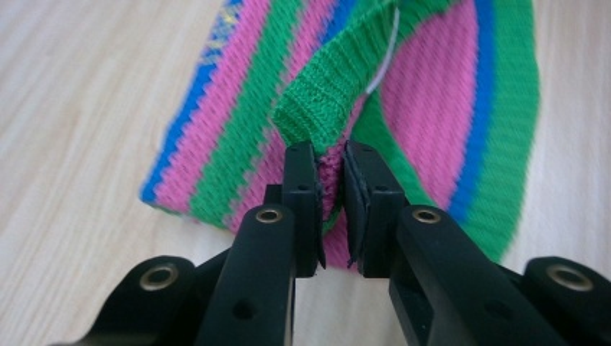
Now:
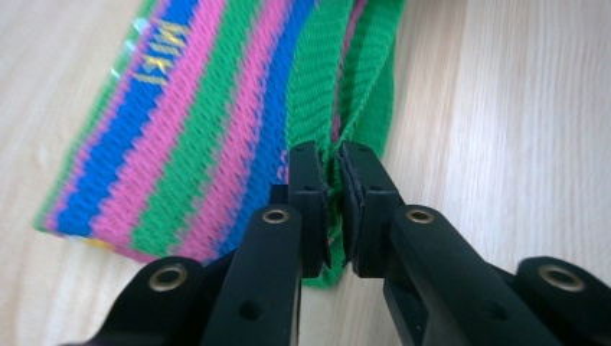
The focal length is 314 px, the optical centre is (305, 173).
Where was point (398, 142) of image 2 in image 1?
[548, 125]
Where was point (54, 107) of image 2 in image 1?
[165, 100]
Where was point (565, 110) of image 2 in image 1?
out of view
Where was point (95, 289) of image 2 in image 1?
hidden
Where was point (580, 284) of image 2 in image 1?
on the gripper
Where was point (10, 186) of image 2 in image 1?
[132, 176]
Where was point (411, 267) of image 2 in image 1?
on the gripper
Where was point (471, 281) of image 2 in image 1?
on the gripper
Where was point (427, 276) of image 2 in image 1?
on the gripper
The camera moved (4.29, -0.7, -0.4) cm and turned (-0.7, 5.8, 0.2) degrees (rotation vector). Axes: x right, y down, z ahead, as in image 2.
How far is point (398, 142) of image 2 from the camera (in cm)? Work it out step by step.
Match in image 1: (548, 125)
Lens distortion: small
Corrected for the turn = (548, 125) rotated by (0.7, -5.8, -0.2) degrees = (501, 124)
Shift in x = 501 - 398 = 103 px
Pixels from centre = 501 - 305 = 196 px
Depth = (focal length · move right - pixels from centre · move ahead) / shift = (314 · 4.29 - 196 · (-0.4)) / 103 = (1347.06 - (-78.4)) / 103 = 1425.46 / 103 = 13.8 cm
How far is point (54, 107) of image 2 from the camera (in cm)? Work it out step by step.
Match in image 1: (165, 100)
Lens distortion: small
Corrected for the turn = (165, 100) rotated by (0.7, -5.8, -0.2) degrees = (124, 93)
Shift in x = 124 - 54 = 70 px
Pixels from centre = 124 - 305 = -181 px
Depth = (focal length · move right - pixels from centre · move ahead) / shift = (314 · 4.29 - (-181) · (-0.4)) / 70 = (1347.06 - 72.4) / 70 = 1274.66 / 70 = 18.2 cm
